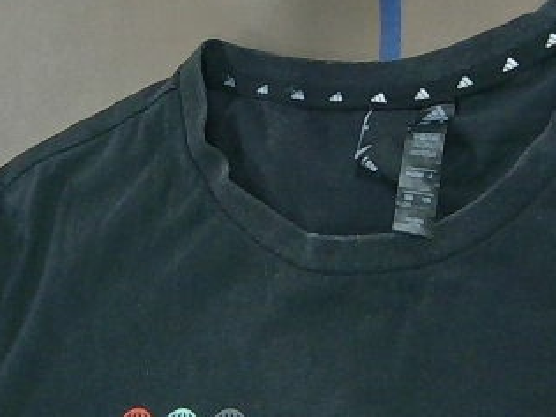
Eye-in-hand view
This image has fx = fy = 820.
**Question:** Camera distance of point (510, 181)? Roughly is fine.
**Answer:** 31 cm

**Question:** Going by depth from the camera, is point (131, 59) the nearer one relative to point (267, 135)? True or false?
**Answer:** false

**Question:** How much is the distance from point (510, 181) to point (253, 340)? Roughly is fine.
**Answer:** 12 cm

